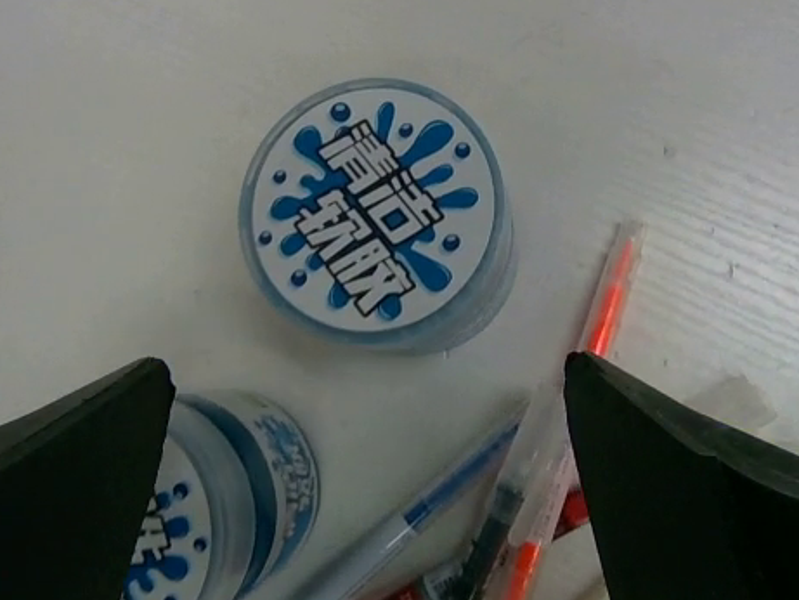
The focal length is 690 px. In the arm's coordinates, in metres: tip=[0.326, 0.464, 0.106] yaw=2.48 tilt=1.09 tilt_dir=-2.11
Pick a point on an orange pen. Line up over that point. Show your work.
Orange pen: pixel (595, 326)
Spot straight below the gripper: (425, 386)
Error right in the image ~ 0.053 m
Error up in the image ~ 0.016 m
Image right, in the arm's axes = (cos(yaw), sin(yaw)) = (cos(2.48), sin(2.48)) = (-0.789, 0.614)
Image up, in the arm's axes = (-sin(yaw), cos(yaw)) = (-0.614, -0.789)
Move = error right * image right + error up * image up = 0.053 * (-0.789, 0.614) + 0.016 * (-0.614, -0.789) = (-0.052, 0.020) m
Goal = tip + move = (0.326, 0.464) + (-0.052, 0.020) = (0.274, 0.484) m
Length of the move = sqrt((-0.052)**2 + 0.020**2) = 0.056 m
Lined up before moving (within 0.02 m)? 0.056 >= 0.02, so no
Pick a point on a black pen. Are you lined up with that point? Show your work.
Black pen: pixel (477, 562)
Spot straight below the gripper: (425, 386)
Error right in the image ~ 0.017 m
Error up in the image ~ -0.051 m
Image right, in the arm's axes = (cos(yaw), sin(yaw)) = (cos(2.48), sin(2.48)) = (-0.789, 0.614)
Image up, in the arm's axes = (-sin(yaw), cos(yaw)) = (-0.614, -0.789)
Move = error right * image right + error up * image up = 0.017 * (-0.789, 0.614) + (-0.051) * (-0.614, -0.789) = (0.018, 0.051) m
Goal = tip + move = (0.326, 0.464) + (0.018, 0.051) = (0.344, 0.515) m
Length of the move = sqrt(0.018**2 + 0.051**2) = 0.054 m
Lined up (within 0.02 m)? 0.054 >= 0.02, so no
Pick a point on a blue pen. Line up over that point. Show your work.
Blue pen: pixel (387, 545)
Spot straight below the gripper: (425, 386)
Error right in the image ~ -0.012 m
Error up in the image ~ -0.048 m
Image right, in the arm's axes = (cos(yaw), sin(yaw)) = (cos(2.48), sin(2.48)) = (-0.789, 0.614)
Image up, in the arm's axes = (-sin(yaw), cos(yaw)) = (-0.614, -0.789)
Move = error right * image right + error up * image up = -0.012 * (-0.789, 0.614) + (-0.048) * (-0.614, -0.789) = (0.039, 0.031) m
Goal = tip + move = (0.326, 0.464) + (0.039, 0.031) = (0.365, 0.495) m
Length of the move = sqrt(0.039**2 + 0.031**2) = 0.050 m
Lined up before moving (within 0.02 m)? 0.050 >= 0.02, so no
